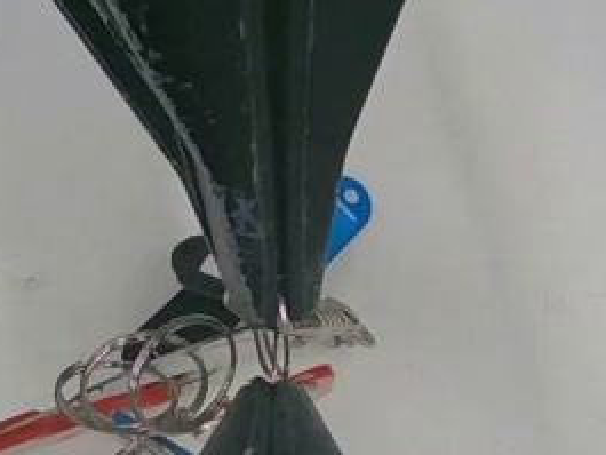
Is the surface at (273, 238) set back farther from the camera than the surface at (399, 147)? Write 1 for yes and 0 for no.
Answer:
0
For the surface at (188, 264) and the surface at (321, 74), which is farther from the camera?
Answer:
surface at (188, 264)
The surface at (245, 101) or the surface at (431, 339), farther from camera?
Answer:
surface at (431, 339)
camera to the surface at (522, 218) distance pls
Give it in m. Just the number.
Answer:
0.343
